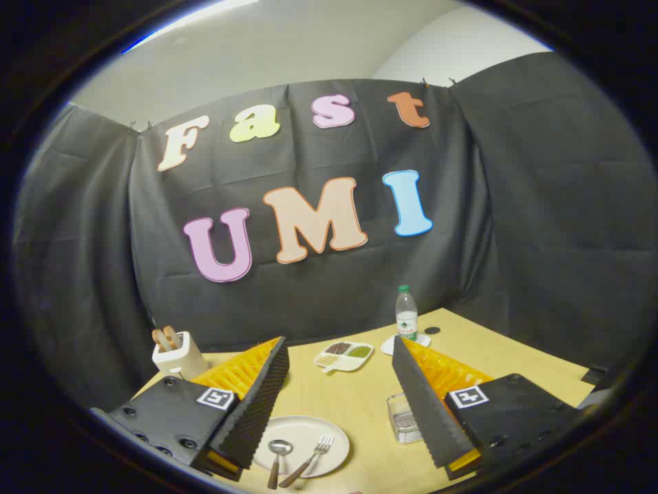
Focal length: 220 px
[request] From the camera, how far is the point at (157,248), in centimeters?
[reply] approximately 73.3 centimeters
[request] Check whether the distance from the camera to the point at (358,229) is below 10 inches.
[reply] no
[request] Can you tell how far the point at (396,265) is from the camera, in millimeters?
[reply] approximately 799 millimeters
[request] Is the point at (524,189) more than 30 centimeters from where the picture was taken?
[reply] yes
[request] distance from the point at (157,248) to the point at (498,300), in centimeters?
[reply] approximately 153.1 centimeters
